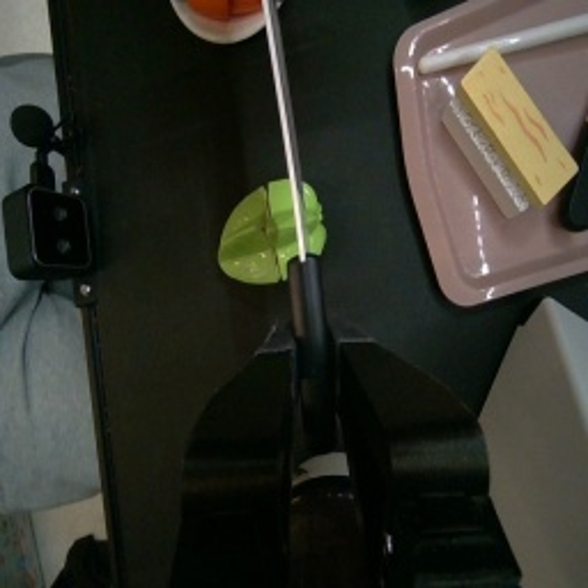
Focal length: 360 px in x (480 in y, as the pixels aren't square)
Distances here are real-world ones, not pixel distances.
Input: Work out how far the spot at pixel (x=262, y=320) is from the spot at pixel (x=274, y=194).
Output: approx. 2.6 in
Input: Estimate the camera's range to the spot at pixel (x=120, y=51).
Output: approx. 10.7 in
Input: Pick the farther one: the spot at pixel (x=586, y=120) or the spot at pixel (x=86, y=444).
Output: the spot at pixel (x=86, y=444)
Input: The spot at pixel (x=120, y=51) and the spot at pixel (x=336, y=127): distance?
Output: approx. 6.8 in
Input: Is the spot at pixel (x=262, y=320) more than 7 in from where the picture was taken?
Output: yes
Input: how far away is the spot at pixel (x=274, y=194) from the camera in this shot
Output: approx. 8.7 in
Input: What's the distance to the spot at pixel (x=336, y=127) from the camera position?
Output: approx. 9.7 in
